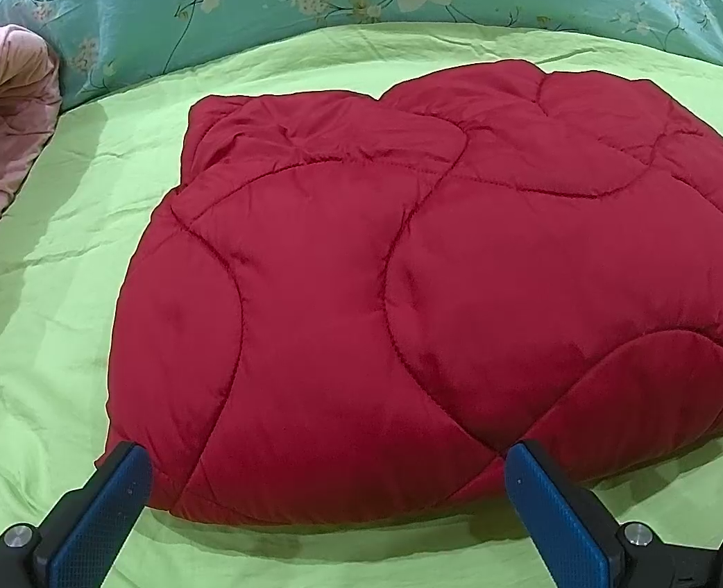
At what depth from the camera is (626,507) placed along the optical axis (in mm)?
172

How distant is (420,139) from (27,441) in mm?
324

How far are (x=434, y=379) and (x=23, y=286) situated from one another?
0.399m

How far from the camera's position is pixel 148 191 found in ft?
1.284

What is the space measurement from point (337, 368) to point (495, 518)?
0.372 ft

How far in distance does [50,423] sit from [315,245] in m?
0.220

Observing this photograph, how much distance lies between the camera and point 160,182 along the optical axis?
398mm

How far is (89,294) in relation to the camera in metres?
0.306

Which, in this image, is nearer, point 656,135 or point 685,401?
point 685,401

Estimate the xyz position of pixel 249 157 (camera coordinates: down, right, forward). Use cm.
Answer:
(-8.5, -6.7, 24.8)

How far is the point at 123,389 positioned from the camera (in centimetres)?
16.7

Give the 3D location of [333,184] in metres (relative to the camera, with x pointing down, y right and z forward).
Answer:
(-0.055, -0.014, 0.211)

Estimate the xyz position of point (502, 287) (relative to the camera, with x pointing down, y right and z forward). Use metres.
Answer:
(-0.003, 0.054, 0.158)

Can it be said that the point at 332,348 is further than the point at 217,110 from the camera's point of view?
No

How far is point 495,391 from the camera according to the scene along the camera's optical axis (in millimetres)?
145

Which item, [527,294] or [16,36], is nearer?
[527,294]

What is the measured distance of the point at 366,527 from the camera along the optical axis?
0.183 meters

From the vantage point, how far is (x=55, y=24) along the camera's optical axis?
0.417 m

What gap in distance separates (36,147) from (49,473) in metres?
0.531

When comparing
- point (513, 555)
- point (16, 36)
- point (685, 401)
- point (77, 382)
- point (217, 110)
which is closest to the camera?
point (685, 401)

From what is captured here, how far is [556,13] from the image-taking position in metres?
0.501

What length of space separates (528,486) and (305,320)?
0.341 ft

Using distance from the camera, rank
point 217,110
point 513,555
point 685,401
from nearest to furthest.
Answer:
point 685,401 < point 513,555 < point 217,110
